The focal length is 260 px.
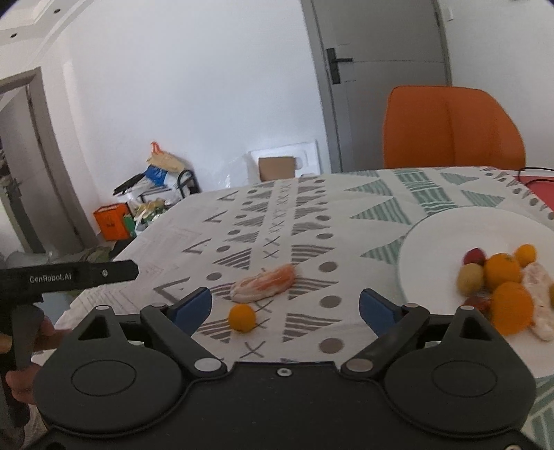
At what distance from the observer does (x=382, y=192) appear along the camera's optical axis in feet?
1.221

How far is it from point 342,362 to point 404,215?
0.700 feet

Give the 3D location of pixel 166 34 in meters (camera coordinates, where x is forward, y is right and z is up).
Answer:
(1.292, -0.837, 1.370)

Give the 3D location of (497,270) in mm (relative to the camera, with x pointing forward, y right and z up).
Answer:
(158, 175, -34)

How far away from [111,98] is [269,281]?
7.351 feet

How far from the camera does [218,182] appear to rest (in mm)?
1634

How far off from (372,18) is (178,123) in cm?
149.0

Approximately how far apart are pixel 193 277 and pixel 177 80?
1743mm

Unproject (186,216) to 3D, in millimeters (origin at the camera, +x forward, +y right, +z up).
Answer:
(454, -181, 24)

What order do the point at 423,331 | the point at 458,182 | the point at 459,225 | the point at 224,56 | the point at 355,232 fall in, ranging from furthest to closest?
the point at 224,56, the point at 458,182, the point at 355,232, the point at 459,225, the point at 423,331

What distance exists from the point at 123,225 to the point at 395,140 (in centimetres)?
225.0

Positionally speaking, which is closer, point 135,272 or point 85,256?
point 135,272

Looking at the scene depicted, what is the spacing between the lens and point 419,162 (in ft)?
1.973

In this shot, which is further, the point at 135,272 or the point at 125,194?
the point at 125,194

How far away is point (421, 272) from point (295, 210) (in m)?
0.217

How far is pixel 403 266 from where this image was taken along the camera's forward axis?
0.188 meters

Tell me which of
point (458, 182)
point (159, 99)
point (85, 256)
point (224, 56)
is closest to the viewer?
point (458, 182)

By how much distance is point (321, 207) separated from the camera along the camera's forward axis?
368mm

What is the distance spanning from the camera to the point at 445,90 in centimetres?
58.3

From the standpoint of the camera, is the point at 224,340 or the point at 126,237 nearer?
the point at 224,340

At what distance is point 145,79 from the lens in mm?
1480

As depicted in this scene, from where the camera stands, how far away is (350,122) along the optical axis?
147.7cm

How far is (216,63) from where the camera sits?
55.15 inches
